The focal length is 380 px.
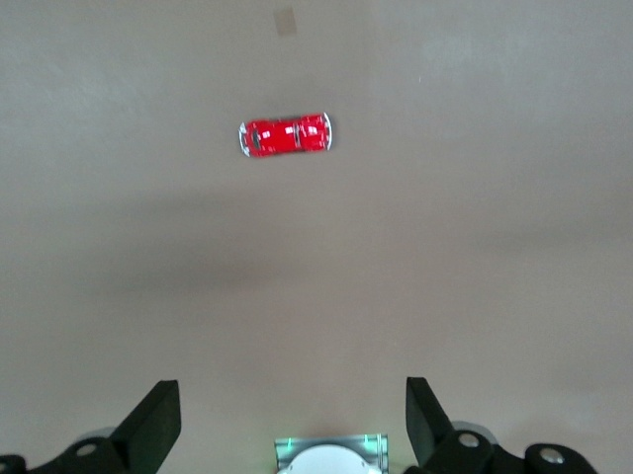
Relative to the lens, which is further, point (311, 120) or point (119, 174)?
point (119, 174)

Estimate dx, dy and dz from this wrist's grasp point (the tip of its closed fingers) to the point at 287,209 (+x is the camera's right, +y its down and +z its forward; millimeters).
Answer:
(-34, -106, 367)

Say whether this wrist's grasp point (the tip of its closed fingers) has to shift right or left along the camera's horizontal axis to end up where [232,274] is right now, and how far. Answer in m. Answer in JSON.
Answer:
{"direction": "left", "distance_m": 0.116}

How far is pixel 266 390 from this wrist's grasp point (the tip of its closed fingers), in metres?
0.503

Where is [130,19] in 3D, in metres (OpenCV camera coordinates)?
(-0.228, -0.268, 0.458)

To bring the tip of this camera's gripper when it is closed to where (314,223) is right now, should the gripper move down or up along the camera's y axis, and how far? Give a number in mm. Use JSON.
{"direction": "up", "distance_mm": 87}

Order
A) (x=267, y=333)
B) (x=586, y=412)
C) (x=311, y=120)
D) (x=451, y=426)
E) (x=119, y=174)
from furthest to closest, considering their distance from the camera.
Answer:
(x=586, y=412), (x=267, y=333), (x=119, y=174), (x=311, y=120), (x=451, y=426)

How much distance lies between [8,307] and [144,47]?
1.457 ft

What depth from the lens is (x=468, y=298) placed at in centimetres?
57.1

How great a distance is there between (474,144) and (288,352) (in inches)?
15.99

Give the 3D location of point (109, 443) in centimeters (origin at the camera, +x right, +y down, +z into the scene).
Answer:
(-6.0, 5.7, 10.8)

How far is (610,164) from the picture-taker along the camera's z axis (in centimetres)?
50.6

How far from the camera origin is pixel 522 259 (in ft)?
1.804

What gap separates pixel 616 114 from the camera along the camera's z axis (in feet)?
1.595

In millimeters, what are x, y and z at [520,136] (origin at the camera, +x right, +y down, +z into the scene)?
(262, -137, 496)

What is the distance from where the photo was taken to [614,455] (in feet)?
2.172

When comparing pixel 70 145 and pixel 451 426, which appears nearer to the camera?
pixel 451 426

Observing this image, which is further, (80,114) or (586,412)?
(586,412)

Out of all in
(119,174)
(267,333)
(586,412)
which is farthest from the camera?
(586,412)

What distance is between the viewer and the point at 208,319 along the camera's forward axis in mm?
586

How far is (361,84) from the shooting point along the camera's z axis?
0.479 m

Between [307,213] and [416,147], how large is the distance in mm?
171

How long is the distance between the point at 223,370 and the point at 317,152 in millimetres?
377

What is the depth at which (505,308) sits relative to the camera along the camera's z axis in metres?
0.575

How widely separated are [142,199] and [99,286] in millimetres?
157

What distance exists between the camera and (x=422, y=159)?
507 millimetres

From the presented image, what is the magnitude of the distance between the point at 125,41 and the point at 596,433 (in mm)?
930
